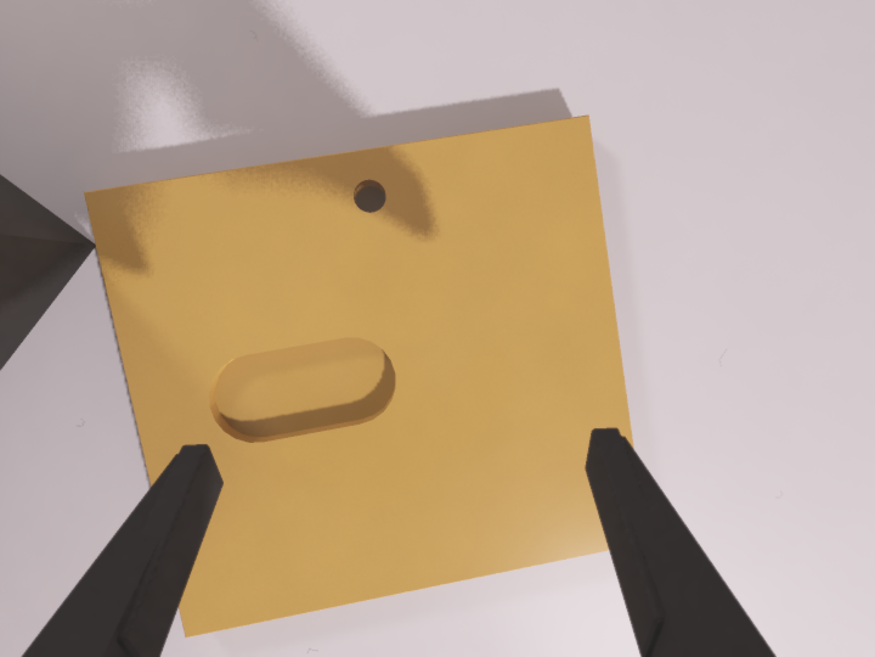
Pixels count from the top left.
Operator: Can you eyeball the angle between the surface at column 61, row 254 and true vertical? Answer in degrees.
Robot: 0 degrees
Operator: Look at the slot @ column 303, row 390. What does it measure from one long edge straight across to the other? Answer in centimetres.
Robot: 2.8 cm
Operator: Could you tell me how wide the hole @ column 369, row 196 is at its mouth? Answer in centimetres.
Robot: 1.0 cm
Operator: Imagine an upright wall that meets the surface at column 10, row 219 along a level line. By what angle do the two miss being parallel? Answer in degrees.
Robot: 0 degrees
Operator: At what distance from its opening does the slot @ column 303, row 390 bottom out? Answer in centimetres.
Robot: 0.6 cm
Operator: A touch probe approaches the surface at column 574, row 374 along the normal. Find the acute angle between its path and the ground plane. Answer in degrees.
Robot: 90 degrees
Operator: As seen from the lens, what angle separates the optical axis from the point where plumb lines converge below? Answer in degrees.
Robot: 7 degrees
